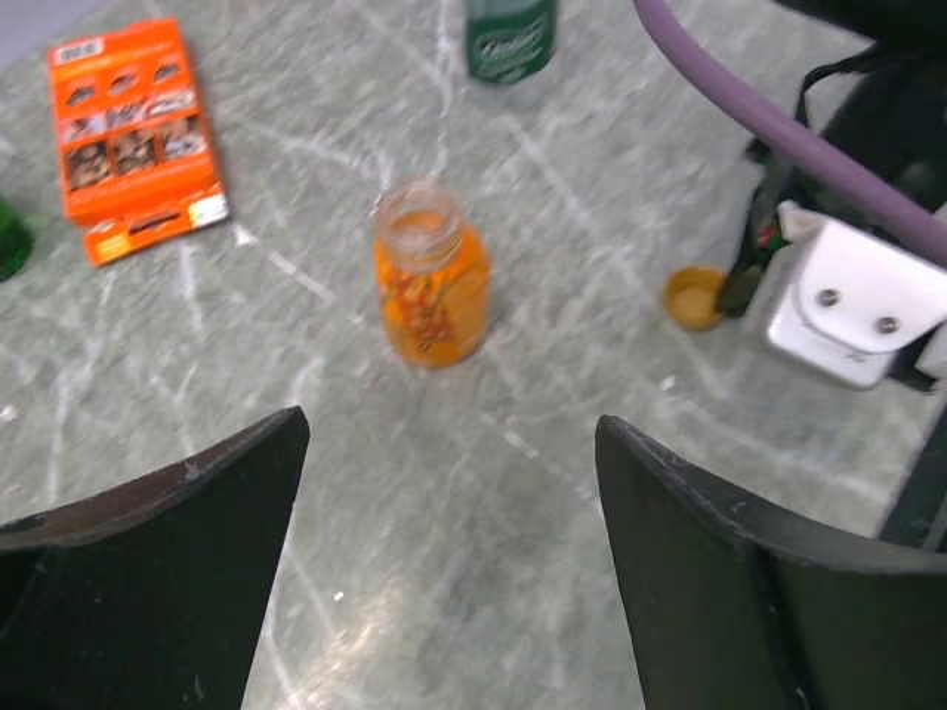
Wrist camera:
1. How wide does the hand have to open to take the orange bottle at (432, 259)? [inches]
~2.3 inches.
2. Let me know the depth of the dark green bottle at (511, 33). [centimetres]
~37.1 centimetres.
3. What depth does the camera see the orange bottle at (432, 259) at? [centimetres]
~26.8 centimetres.
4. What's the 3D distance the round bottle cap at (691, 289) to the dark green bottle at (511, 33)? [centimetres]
~20.1 centimetres.
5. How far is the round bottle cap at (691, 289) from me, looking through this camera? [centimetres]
~36.3 centimetres.
